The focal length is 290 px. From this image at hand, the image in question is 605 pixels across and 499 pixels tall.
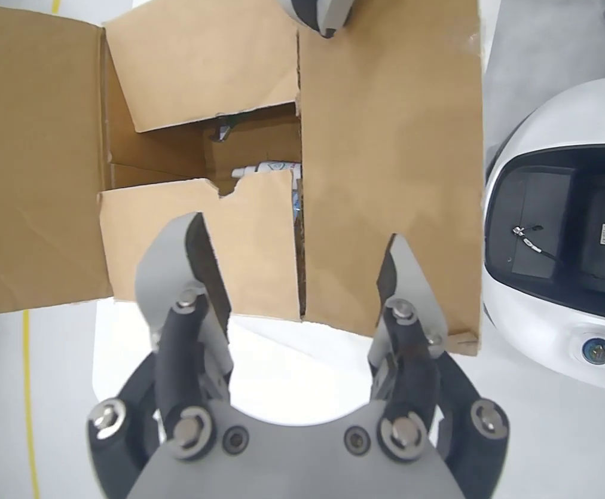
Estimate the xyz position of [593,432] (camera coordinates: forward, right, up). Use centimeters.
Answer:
(72.0, 79.5, -50.2)

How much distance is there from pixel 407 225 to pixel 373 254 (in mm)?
30

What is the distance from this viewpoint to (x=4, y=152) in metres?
0.24

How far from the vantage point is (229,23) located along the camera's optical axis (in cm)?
24.3

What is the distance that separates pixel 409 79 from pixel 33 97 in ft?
1.09

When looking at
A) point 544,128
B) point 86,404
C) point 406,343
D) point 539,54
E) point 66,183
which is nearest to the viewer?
point 406,343

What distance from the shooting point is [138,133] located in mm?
328

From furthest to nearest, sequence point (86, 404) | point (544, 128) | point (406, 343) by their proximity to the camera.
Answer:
point (86, 404), point (544, 128), point (406, 343)

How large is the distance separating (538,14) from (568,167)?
1.687ft

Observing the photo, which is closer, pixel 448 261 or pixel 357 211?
pixel 448 261

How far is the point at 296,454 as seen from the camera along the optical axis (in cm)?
6.2

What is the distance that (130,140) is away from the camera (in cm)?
32.1

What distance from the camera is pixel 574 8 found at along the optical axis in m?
0.66

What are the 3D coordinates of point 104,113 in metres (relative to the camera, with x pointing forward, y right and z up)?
(0.294, -0.216, 0.148)

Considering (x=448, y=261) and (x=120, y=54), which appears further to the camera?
(x=120, y=54)

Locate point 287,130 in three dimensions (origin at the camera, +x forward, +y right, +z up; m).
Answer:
(0.382, -0.020, 0.162)

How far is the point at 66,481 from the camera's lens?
1.88 m

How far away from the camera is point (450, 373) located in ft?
0.26

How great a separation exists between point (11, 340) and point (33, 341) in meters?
0.37

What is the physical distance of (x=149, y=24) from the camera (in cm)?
26.8

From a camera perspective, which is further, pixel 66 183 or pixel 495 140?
pixel 495 140

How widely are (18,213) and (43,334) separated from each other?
2231 mm

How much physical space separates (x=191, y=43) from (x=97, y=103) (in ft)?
0.40
